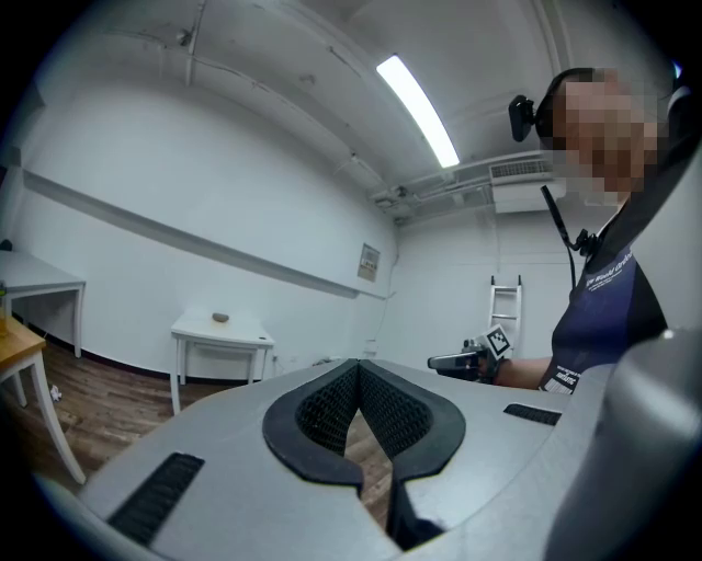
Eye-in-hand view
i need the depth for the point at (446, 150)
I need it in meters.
Estimated at 1.398 meters.
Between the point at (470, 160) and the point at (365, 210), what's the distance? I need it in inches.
Estimated: 77.0 inches.
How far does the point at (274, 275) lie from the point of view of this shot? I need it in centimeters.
It's roughly 203.3 centimeters from the lens.
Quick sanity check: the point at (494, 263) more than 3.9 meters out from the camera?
no
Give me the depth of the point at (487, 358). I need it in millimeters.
It's 286 millimeters away.
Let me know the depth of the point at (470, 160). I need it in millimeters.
That's 1910 millimeters.
